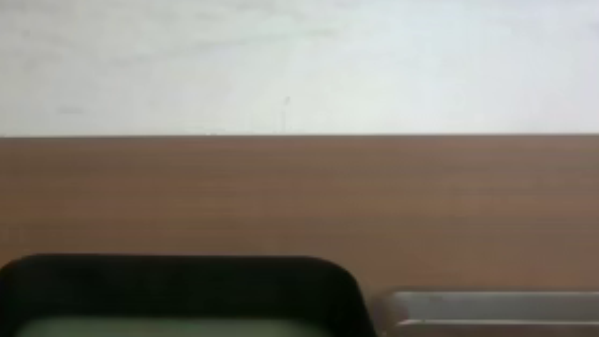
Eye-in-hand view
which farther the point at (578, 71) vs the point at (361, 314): the point at (578, 71)
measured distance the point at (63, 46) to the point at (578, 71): 461 mm
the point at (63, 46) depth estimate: 579 mm
